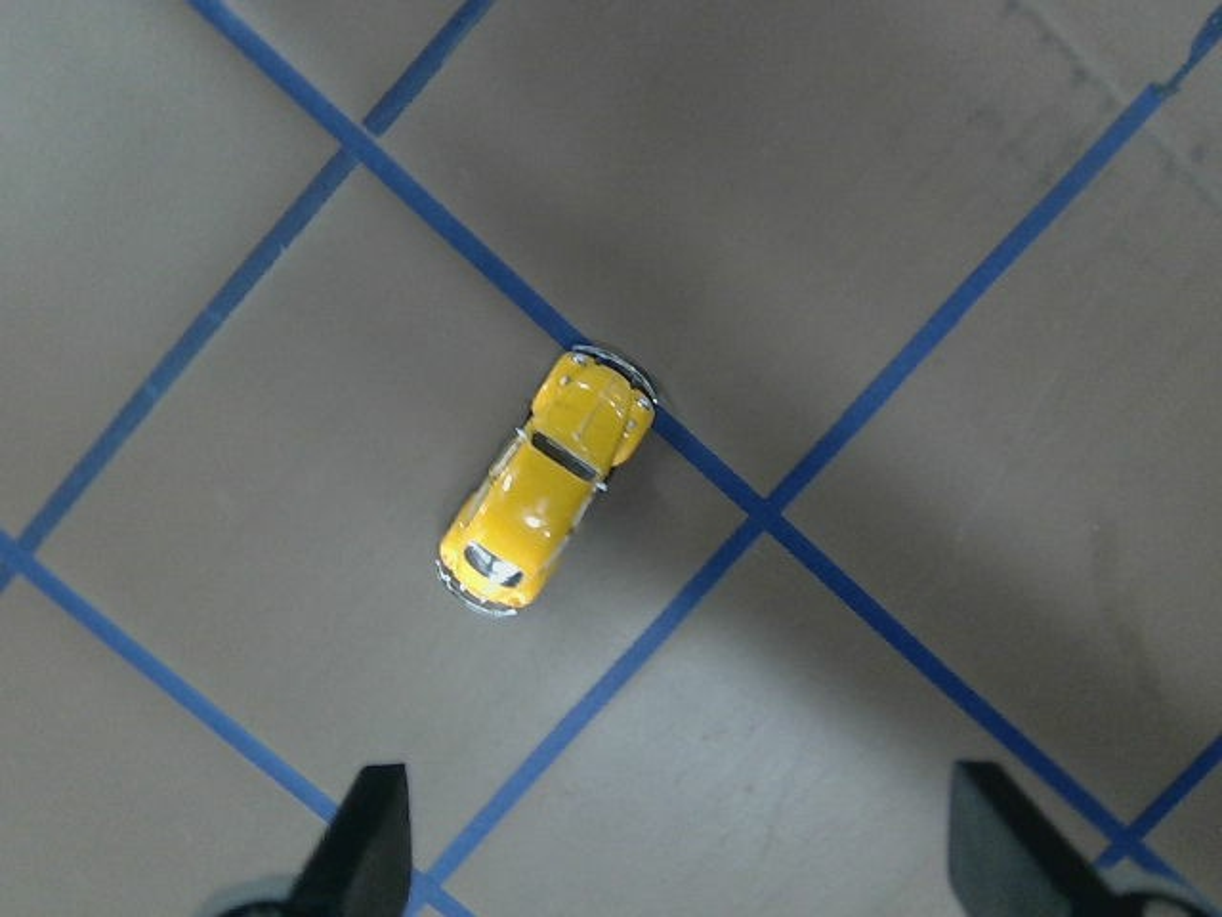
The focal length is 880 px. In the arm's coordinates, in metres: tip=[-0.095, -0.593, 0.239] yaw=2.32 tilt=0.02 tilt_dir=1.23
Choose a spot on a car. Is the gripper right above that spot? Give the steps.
Car: at (596, 402)
Going straight down, the gripper lands at: (639, 523)
Gap right in the image ~ -0.018 m
Gap up in the image ~ 0.057 m
Image right, in the arm's axes = (cos(yaw), sin(yaw)) = (cos(2.32), sin(2.32)) = (-0.681, 0.732)
Image up, in the arm's axes = (-sin(yaw), cos(yaw)) = (-0.732, -0.681)
Move = gap right * image right + gap up * image up = -0.018 * (-0.681, 0.732) + 0.057 * (-0.732, -0.681) = (-0.029, -0.052) m
Goal = tip + move = (-0.095, -0.593) + (-0.029, -0.052) = (-0.124, -0.645) m
Distance to move = sqrt((-0.029)**2 + (-0.052)**2) = 0.060 m
Lined up (within 0.02 m)? 0.060 >= 0.02, so no
